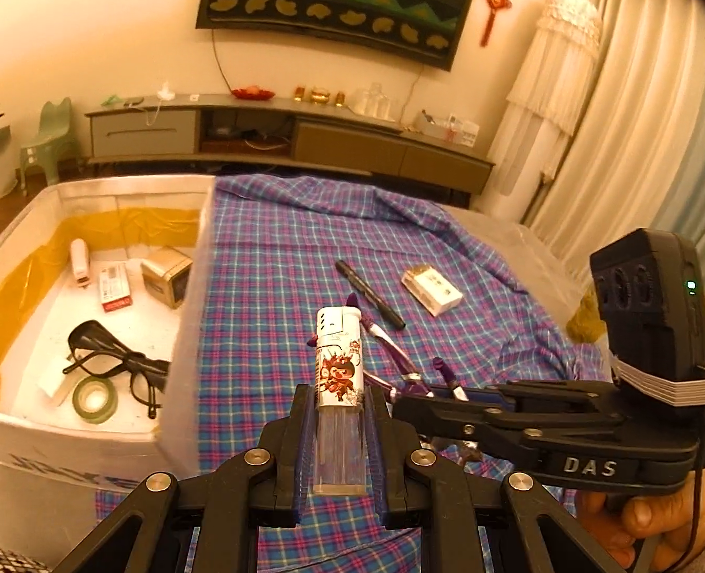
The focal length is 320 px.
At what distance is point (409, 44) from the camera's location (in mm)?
1405

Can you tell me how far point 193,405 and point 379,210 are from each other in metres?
0.476

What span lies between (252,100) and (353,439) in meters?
1.740

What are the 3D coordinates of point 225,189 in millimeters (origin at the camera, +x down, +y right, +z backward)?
(-176, -224, -530)

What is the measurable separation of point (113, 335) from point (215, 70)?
173.4 centimetres

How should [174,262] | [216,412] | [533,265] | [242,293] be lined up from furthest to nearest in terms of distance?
[533,265]
[242,293]
[174,262]
[216,412]

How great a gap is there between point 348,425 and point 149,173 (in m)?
1.965

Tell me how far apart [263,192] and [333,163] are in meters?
1.122

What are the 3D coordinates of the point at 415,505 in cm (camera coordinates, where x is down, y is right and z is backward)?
(5.0, 1.5, -6.2)

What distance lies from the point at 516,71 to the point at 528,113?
0.475 metres

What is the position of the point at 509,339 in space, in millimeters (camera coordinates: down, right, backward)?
(71, 222, -416)

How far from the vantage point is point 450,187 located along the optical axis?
1.790 metres

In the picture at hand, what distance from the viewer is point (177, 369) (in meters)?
0.158

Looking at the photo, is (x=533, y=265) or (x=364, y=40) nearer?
(x=533, y=265)

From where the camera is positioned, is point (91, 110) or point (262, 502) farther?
point (91, 110)

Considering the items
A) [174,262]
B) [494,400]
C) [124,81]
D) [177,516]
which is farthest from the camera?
[124,81]

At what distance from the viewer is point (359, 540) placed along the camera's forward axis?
0.196 metres

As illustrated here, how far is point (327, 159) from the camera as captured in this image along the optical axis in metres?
1.545

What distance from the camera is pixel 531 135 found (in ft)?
5.110

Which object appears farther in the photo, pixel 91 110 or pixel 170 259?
pixel 91 110

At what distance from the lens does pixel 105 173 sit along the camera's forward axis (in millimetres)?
1410

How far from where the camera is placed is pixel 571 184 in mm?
1620

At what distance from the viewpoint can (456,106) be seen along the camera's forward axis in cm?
179.1
